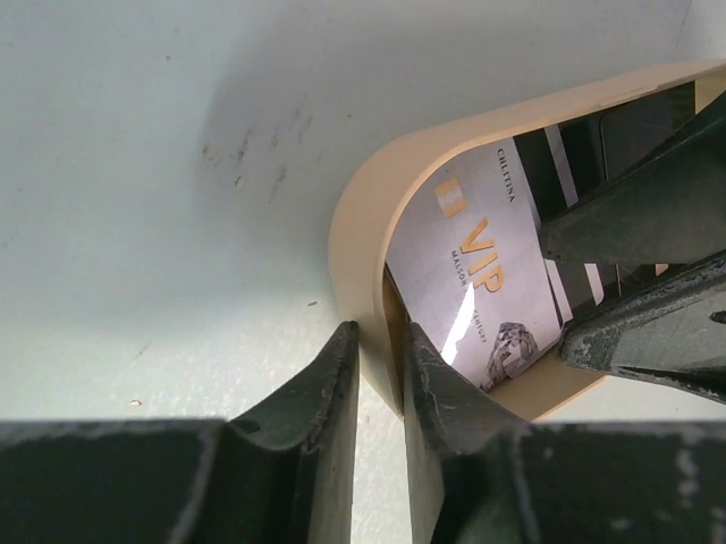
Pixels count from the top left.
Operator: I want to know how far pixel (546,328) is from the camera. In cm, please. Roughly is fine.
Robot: 18 cm
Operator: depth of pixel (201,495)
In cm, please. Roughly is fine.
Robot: 3 cm
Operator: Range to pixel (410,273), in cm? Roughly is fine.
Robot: 15 cm
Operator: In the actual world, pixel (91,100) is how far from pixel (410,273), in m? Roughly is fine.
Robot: 0.10 m
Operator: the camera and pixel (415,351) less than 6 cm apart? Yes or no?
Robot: no
